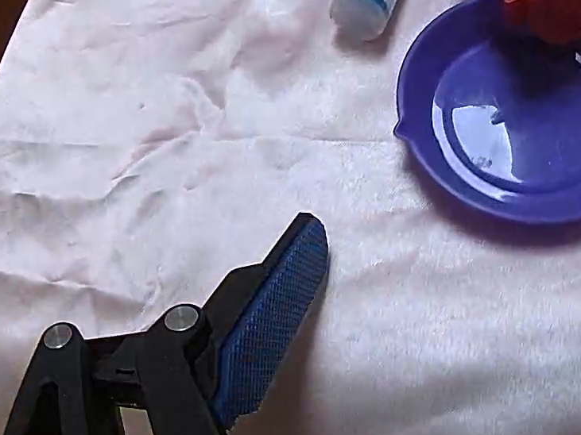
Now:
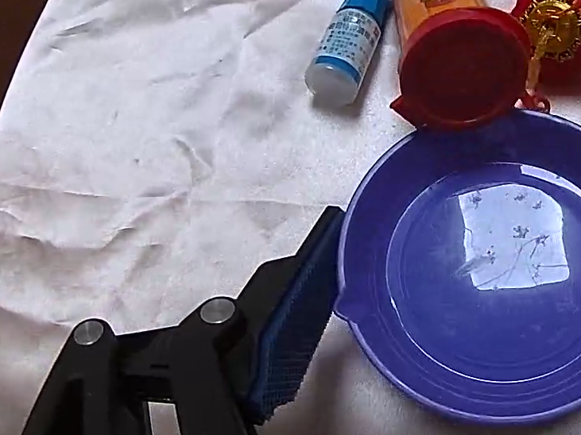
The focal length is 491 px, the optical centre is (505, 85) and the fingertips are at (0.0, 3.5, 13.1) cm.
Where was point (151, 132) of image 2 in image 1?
[158, 77]
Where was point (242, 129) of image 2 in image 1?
[257, 68]
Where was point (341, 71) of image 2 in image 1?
[371, 2]
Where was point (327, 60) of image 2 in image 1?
out of view
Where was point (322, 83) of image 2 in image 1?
[350, 15]
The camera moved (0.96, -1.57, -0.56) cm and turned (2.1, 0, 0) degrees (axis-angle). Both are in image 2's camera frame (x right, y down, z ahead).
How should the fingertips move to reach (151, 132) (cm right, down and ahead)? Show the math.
In image 1: (158, 77)
Lens distortion: too large to triangulate
Estimated depth ≈ 14.8 cm
Right of the camera ≈ -13.3 cm
Down from the camera ≈ 1.8 cm
Offset = (right, down, depth) - fingertips = (-13.3, 1.8, 14.8) - (0.0, 3.5, 13.1) = (-13.3, -1.7, 1.7) cm
Is that point where the fingertips would close? no
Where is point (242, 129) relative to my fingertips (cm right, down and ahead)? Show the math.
In image 1: (257, 68)
Lens distortion: too large to triangulate
Estimated depth ≈ 15.4 cm
Right of the camera ≈ -9.2 cm
Down from the camera ≈ 1.5 cm
Offset = (right, down, depth) - fingertips = (-9.2, 1.5, 15.4) - (0.0, 3.5, 13.1) = (-9.2, -2.0, 2.3) cm
Is that point where the fingertips would close? no
